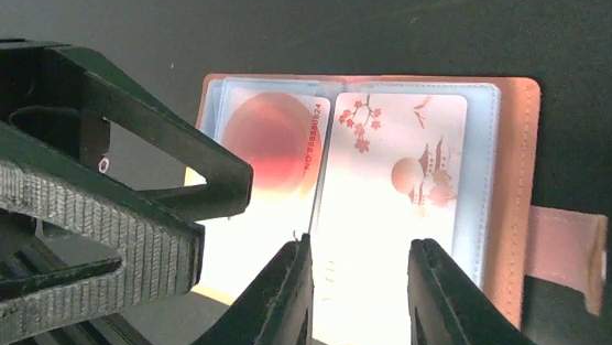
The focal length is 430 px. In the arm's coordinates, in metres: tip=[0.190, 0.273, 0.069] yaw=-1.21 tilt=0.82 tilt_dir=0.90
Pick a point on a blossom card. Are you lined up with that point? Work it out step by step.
Blossom card: pixel (402, 166)
Spot straight below the gripper: (441, 246)
Error right in the image ~ -0.012 m
Error up in the image ~ 0.027 m
Image right, in the arm's axes = (cos(yaw), sin(yaw)) = (cos(-1.21), sin(-1.21)) = (0.353, -0.936)
Image up, in the arm's axes = (-sin(yaw), cos(yaw)) = (0.936, 0.353)
Move = error right * image right + error up * image up = -0.012 * (0.353, -0.936) + 0.027 * (0.936, 0.353) = (0.021, 0.021) m
Target = tip + move = (0.190, 0.273) + (0.021, 0.021) = (0.211, 0.294) m
Distance to move = sqrt(0.021**2 + 0.021**2) = 0.030 m
Lined up (within 0.02 m)? 0.030 >= 0.02, so no
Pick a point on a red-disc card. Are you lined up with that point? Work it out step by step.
Red-disc card: pixel (270, 144)
Spot straight below the gripper: (441, 246)
Error right in the image ~ -0.073 m
Error up in the image ~ 0.039 m
Image right, in the arm's axes = (cos(yaw), sin(yaw)) = (cos(-1.21), sin(-1.21)) = (0.353, -0.936)
Image up, in the arm's axes = (-sin(yaw), cos(yaw)) = (0.936, 0.353)
Move = error right * image right + error up * image up = -0.073 * (0.353, -0.936) + 0.039 * (0.936, 0.353) = (0.011, 0.082) m
Target = tip + move = (0.190, 0.273) + (0.011, 0.082) = (0.201, 0.355) m
Distance to move = sqrt(0.011**2 + 0.082**2) = 0.083 m
Lined up (within 0.02 m)? 0.083 >= 0.02, so no
